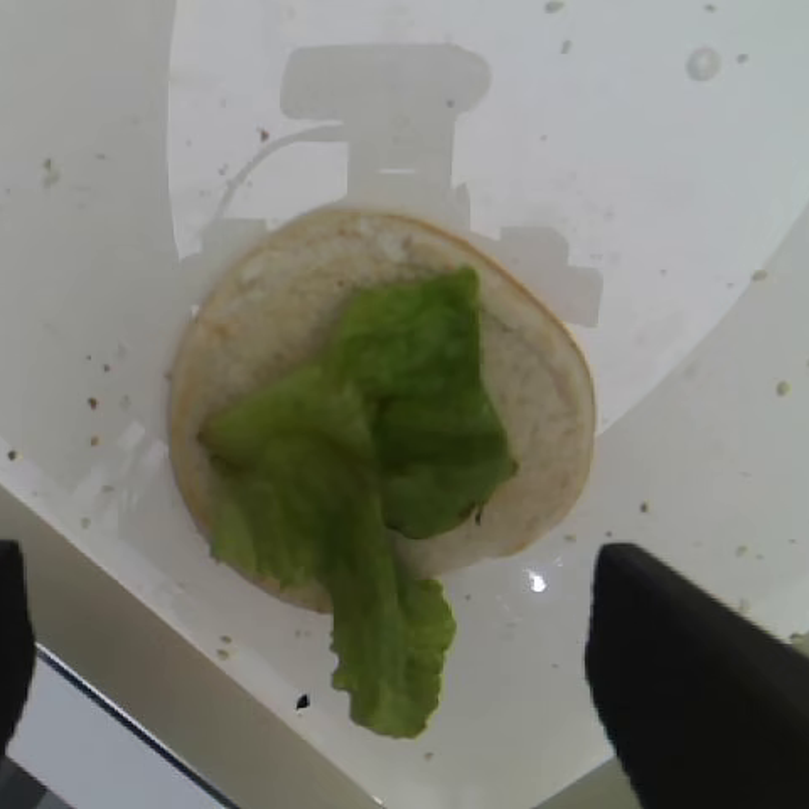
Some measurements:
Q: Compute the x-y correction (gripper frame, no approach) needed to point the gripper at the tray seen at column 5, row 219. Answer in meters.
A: left: 0.065, up: 0.041
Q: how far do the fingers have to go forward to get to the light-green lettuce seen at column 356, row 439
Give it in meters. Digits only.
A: 0.040
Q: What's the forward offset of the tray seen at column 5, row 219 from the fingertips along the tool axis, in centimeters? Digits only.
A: 8.1
